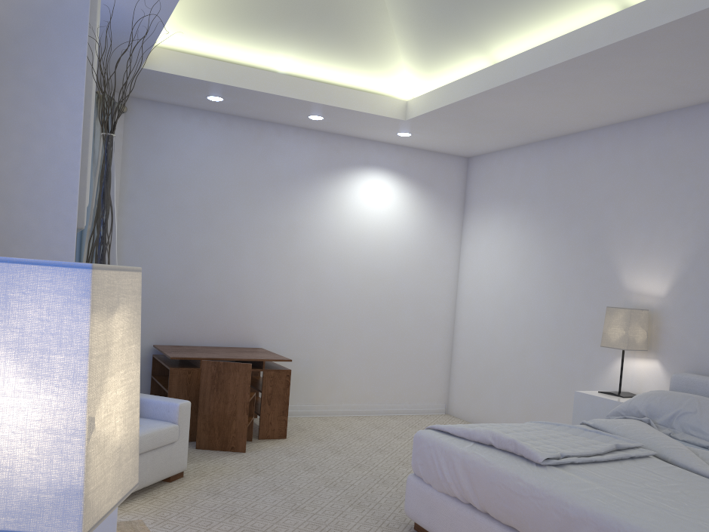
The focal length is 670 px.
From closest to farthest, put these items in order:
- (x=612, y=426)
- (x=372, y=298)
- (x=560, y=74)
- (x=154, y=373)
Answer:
(x=612, y=426), (x=560, y=74), (x=154, y=373), (x=372, y=298)

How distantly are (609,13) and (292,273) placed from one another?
3.17 metres

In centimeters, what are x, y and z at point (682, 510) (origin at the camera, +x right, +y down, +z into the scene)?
(113, 84, 225)

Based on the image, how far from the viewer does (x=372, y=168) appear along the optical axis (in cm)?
611

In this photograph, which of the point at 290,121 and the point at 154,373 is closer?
the point at 154,373

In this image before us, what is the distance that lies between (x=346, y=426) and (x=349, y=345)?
79cm

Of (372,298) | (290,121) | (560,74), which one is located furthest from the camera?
(372,298)

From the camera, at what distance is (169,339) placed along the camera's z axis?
533 centimetres

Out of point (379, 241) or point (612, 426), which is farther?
point (379, 241)

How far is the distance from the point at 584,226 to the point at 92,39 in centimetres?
427

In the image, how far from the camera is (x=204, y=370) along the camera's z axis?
14.7 ft

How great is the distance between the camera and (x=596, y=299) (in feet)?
16.1

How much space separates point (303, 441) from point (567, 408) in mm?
2028

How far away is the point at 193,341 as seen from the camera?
5.41 m

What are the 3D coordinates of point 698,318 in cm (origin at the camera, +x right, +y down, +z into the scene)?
(213, 33, 416)

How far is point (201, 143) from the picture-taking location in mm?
5433

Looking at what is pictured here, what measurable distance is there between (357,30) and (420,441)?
2.96 m

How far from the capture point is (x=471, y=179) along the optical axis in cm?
649

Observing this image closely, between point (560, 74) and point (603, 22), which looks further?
point (560, 74)

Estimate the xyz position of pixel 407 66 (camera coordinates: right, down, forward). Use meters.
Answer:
(0.40, -1.49, 5.12)

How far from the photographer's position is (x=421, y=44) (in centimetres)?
479

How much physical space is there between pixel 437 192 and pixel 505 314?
136cm

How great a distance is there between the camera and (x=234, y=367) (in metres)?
4.48
